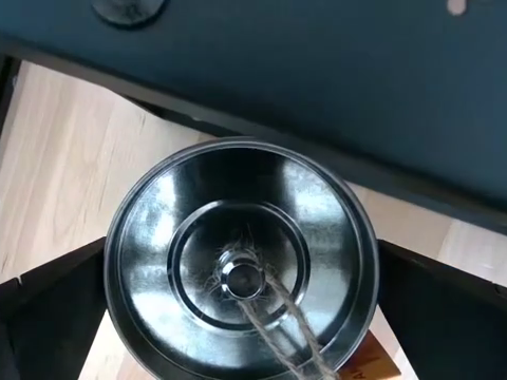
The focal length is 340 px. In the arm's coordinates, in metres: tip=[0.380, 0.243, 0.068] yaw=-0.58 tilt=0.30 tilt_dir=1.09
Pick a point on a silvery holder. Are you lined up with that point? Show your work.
Silvery holder: pixel (240, 262)
Where the gripper would land: (240, 253)
Gap right in the image ≈ -0.001 m
Gap up in the image ≈ 0.002 m
Image right, in the arm's axes = (cos(yaw), sin(yaw)) = (cos(-0.58), sin(-0.58)) = (0.836, -0.548)
Image up, in the arm's axes = (-sin(yaw), cos(yaw)) = (0.548, 0.836)
Move = gap right × image right + gap up × image up = -0.001 × (0.836, -0.548) + 0.002 × (0.548, 0.836) = (0.000, 0.002) m
Goal = tip + move = (0.380, 0.243) + (0.000, 0.002) = (0.380, 0.245) m
Length of the move = √(0.000² + 0.002²) = 0.002 m
Lined up (within 0.02 m)? 0.002 < 0.02, so yes
